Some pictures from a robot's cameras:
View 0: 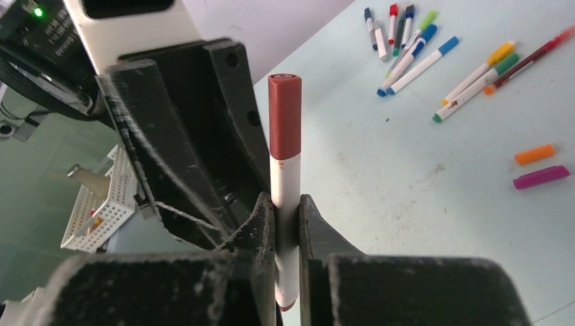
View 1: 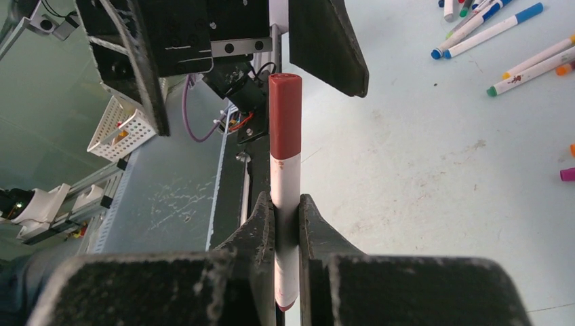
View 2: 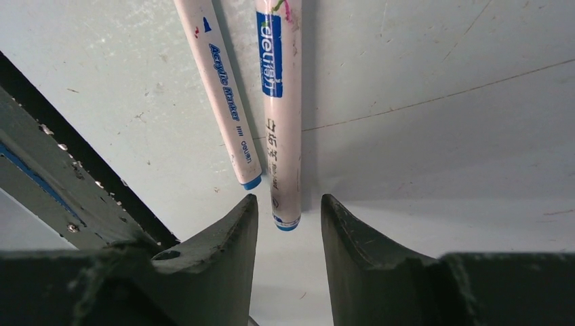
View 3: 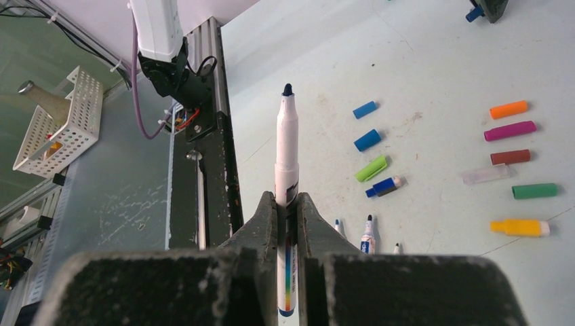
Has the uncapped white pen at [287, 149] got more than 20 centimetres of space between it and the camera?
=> No.
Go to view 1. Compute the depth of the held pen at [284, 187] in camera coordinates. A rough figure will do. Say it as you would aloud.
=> Twelve centimetres.
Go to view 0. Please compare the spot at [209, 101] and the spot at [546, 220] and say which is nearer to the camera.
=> The spot at [209, 101].
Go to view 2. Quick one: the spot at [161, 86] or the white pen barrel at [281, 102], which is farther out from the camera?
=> The spot at [161, 86].
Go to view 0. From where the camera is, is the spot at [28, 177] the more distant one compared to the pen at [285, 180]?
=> Yes.
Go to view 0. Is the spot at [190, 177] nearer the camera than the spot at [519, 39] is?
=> Yes.
